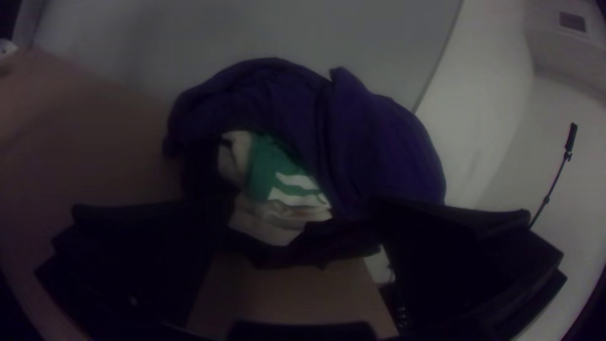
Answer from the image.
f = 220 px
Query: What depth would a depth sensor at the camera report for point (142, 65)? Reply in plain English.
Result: Maybe 52.1 cm.
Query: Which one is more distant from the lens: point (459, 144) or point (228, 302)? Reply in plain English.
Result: Point (459, 144).
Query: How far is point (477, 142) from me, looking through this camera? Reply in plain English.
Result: About 88.1 cm from the camera.
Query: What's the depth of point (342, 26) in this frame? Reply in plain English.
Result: 59.2 cm, roughly.
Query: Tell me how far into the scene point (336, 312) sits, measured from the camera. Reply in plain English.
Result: 20.1 cm, roughly.
